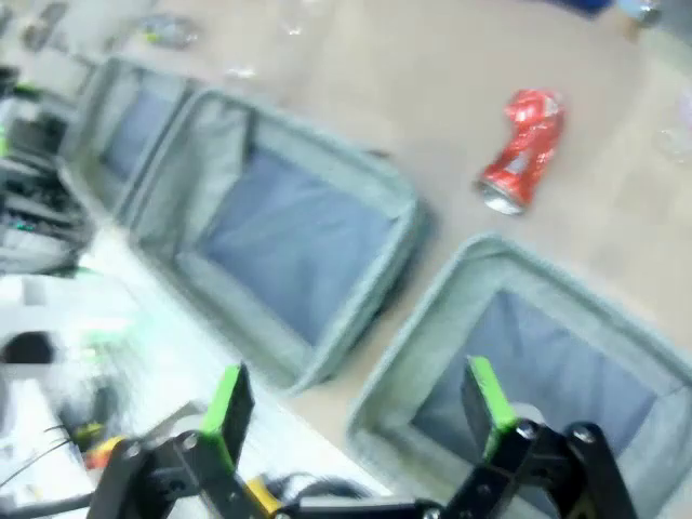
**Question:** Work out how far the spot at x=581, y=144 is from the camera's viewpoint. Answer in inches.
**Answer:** It's roughly 13.3 inches from the lens.

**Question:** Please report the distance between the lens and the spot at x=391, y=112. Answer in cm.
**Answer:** It's 41.9 centimeters away.

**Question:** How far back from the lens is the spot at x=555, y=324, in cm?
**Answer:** Around 32.1 centimeters.

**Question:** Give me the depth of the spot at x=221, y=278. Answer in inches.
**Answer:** The depth is 18.5 inches.

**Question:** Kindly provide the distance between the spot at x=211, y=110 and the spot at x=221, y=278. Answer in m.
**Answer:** About 0.206 meters apart.

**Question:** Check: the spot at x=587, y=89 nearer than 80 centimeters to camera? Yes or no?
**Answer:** yes

